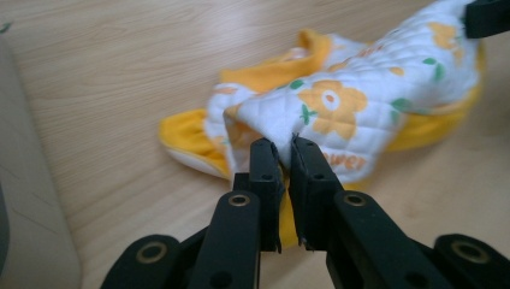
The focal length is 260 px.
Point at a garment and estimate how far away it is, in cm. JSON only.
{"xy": [372, 99], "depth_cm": 12.7}
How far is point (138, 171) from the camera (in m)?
0.181
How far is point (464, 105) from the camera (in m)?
0.175
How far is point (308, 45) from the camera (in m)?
0.235
